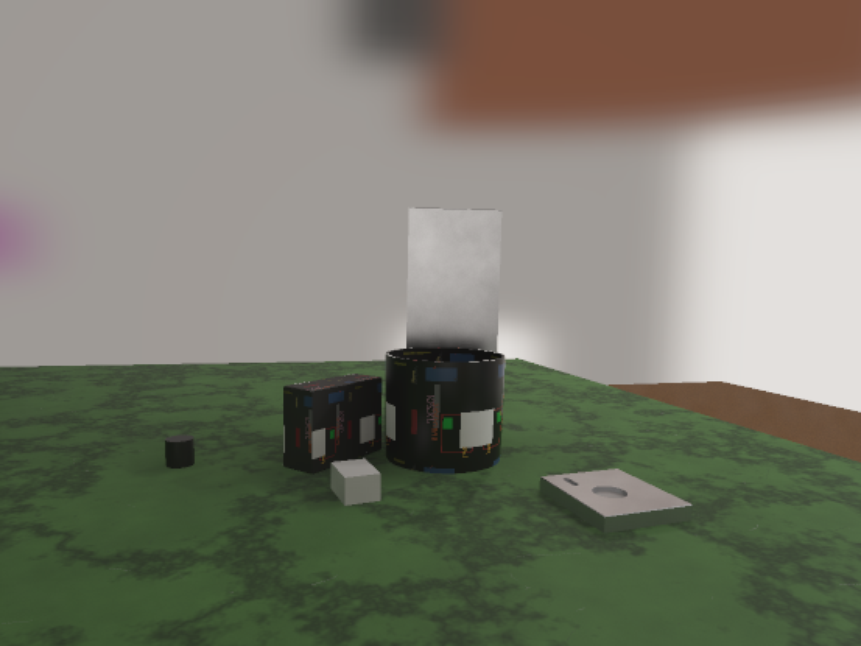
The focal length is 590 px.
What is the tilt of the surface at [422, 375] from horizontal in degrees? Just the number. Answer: 90
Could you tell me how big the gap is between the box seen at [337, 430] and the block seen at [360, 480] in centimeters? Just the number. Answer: 3.7
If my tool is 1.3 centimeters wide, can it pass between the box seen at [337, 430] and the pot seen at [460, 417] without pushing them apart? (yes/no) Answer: No
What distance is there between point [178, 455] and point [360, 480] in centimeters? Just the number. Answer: 17.8
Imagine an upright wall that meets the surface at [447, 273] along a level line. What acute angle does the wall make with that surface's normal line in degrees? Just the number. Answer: 90
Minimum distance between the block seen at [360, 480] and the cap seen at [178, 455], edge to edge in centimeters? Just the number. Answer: 13.7
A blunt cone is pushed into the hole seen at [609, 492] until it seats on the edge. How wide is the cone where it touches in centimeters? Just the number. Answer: 2.5
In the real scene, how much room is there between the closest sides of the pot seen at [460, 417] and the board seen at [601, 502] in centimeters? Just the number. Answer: 6.3
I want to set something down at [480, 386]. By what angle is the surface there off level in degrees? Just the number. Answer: 90
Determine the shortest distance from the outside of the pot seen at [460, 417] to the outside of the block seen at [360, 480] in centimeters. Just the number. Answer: 5.1
